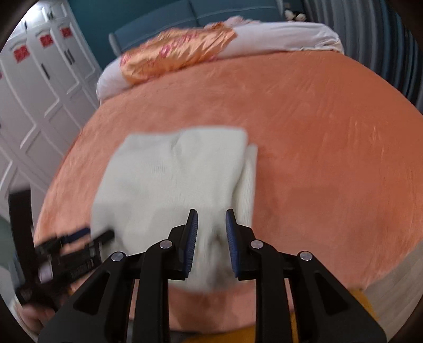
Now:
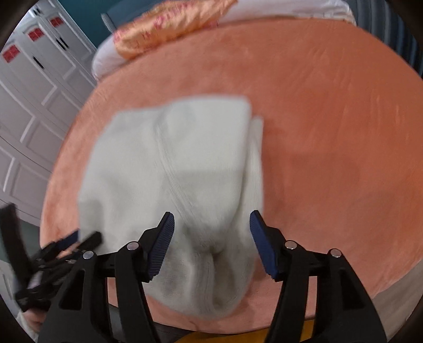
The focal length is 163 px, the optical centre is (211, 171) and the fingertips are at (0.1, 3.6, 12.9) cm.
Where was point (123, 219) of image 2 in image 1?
[136, 222]
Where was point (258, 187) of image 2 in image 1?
[252, 199]
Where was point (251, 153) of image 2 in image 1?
[247, 171]
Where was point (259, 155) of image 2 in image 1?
[254, 174]
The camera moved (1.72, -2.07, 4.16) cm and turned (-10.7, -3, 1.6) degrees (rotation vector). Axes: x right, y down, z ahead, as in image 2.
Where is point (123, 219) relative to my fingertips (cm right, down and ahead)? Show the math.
Same point in image 1: (136, 222)
Lens distortion: too large to triangulate
Depth ≈ 15.2 cm
Right of the camera ≈ -9.5 cm
Down from the camera ≈ 5.2 cm
From the fingertips = (right, down, depth) - fingertips = (-9.5, 5.2, 15.2) - (0.1, 3.6, 12.9) = (-9.6, 1.6, 2.3) cm
Between the fingers? no
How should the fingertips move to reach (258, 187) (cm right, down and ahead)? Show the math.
Same point in image 1: (252, 199)
Lens distortion: small
With the camera's turn undone = (252, 199) rotated by (10.7, 3, -1.6) degrees = (261, 167)
Disparity in y = 167 - 187 = -20 px
Pixels from centre = 167 - 171 = -4 px
Depth = (focal length · move down - pixels from centre · move ahead) / disparity = (163 · (-2.07) - (-4) · 4.16) / (-20) = (-337.41 - (-16.64)) / (-20) = -320.77 / (-20) = 16.0 cm
Right of the camera ≈ 4.8 cm
Down from the camera ≈ 1.6 cm
From the fingertips = (right, down, depth) - fingertips = (4.8, 1.6, 16.0) - (0.1, 3.6, 12.9) = (4.7, -2.0, 3.1) cm
Between the fingers? no
